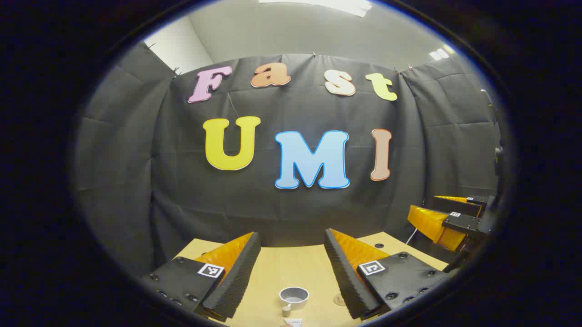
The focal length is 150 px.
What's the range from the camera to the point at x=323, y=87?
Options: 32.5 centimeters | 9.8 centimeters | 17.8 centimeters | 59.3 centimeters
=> 59.3 centimeters
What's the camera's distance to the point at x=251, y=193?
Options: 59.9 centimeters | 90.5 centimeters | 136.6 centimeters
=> 59.9 centimeters
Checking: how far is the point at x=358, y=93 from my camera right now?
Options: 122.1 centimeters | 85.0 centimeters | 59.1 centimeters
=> 59.1 centimeters
